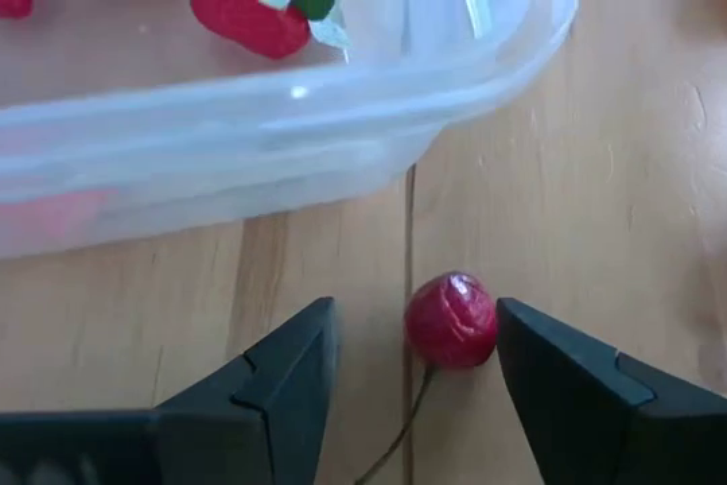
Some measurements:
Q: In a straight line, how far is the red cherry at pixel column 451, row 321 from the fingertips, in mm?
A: It measures 13 millimetres.
